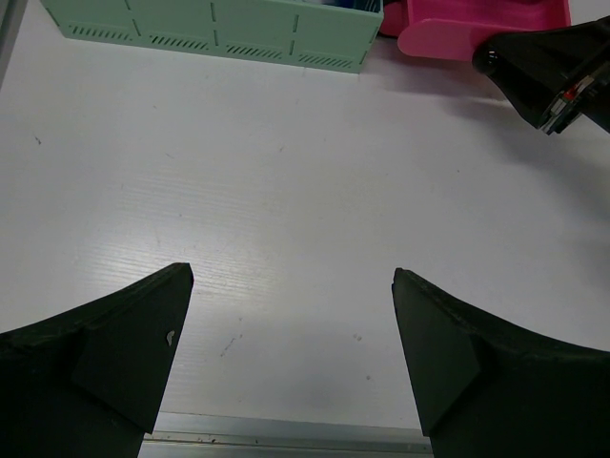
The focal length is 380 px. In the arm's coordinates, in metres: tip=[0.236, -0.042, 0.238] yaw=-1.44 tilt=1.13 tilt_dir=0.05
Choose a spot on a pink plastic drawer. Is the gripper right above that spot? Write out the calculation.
Pink plastic drawer: at (439, 29)
Where the gripper would land: (261, 302)
Gap right in the picture ≈ 0.148 m
Gap up in the picture ≈ 0.243 m
Picture right, in the arm's axes = (cos(yaw), sin(yaw)) = (cos(-1.44), sin(-1.44)) = (0.130, -0.991)
Picture up, in the arm's axes = (-sin(yaw), cos(yaw)) = (0.991, 0.130)
Move = gap right × picture right + gap up × picture up = 0.148 × (0.130, -0.991) + 0.243 × (0.991, 0.130) = (0.260, -0.115) m
Target = tip + move = (0.236, -0.042) + (0.260, -0.115) = (0.496, -0.157) m
Length of the move = √(0.260² + (-0.115)²) = 0.284 m
Lined up (within 0.02 m)? 0.284 ≥ 0.02, so no
